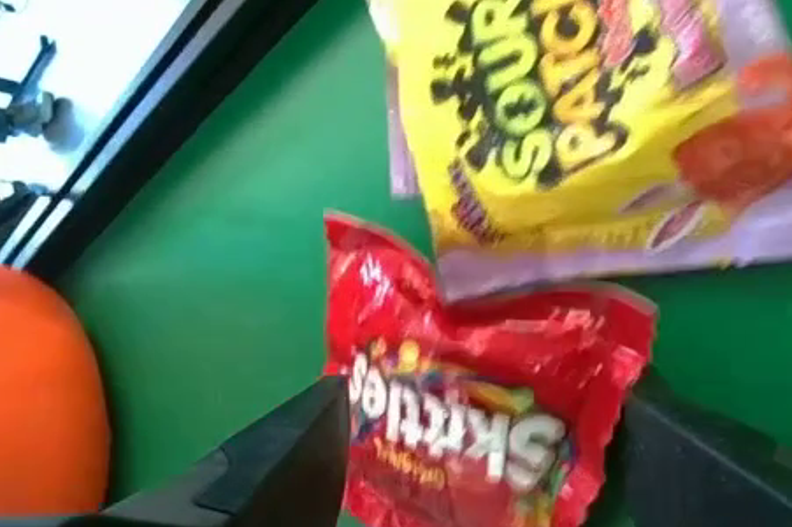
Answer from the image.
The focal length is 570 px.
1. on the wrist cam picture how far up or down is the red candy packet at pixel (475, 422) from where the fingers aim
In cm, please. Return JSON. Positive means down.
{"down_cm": 0.6}
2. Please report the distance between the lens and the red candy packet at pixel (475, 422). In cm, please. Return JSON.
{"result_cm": 11.2}
